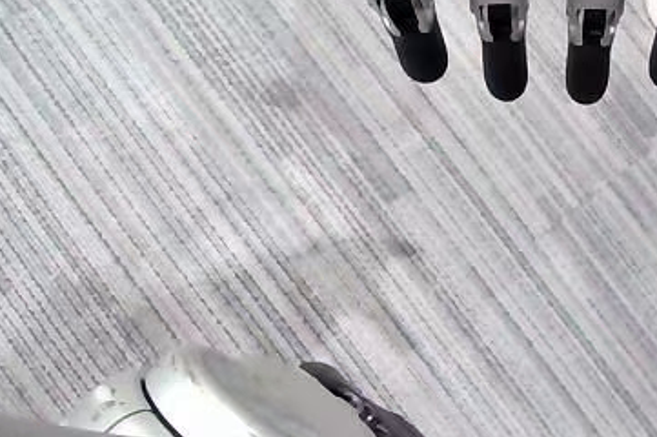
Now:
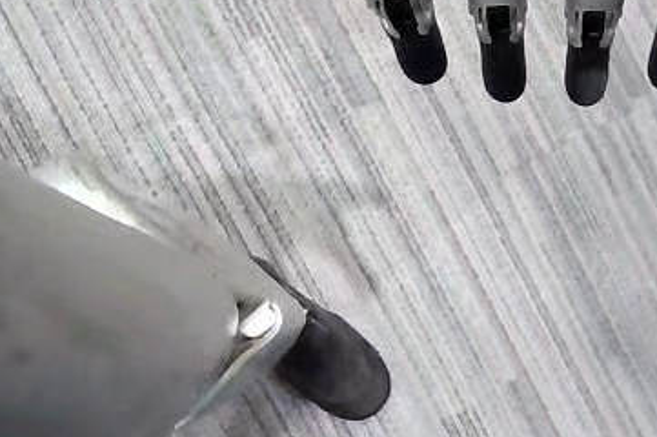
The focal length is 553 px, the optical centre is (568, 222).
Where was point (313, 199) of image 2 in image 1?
[365, 298]
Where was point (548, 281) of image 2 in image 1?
[600, 333]
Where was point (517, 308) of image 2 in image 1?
[575, 366]
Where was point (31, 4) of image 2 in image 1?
[83, 167]
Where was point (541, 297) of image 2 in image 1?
[596, 351]
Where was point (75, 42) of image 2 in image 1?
[128, 194]
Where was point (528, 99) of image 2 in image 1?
[548, 160]
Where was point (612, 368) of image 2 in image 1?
out of view
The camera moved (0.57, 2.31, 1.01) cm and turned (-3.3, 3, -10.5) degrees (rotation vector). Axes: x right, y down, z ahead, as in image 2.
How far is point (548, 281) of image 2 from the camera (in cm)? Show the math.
Same point in image 1: (600, 333)
Lens distortion: small
Corrected for the turn = (600, 333) rotated by (3.3, -3, 10.5) degrees = (553, 302)
Disparity in y = 302 - 281 = 21 px
Pixels from centre = 302 - 222 = 80 px
Depth = (focal length × move down - pixels from centre × move ahead) / disparity = (553 × 2.31 - 80 × 1.01) / 21 = (1277.43 - 80.8) / 21 = 1196.63 / 21 = 57.0 cm
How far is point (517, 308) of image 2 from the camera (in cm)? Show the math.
Same point in image 1: (575, 366)
Lens distortion: small
Corrected for the turn = (575, 366) rotated by (3.3, -3, 10.5) degrees = (523, 329)
Disparity in y = 329 - 308 = 21 px
Pixels from centre = 329 - 222 = 107 px
Depth = (focal length × move down - pixels from centre × move ahead) / disparity = (553 × 2.31 - 107 × 1.01) / 21 = (1277.43 - 108.07) / 21 = 1169.36 / 21 = 55.7 cm
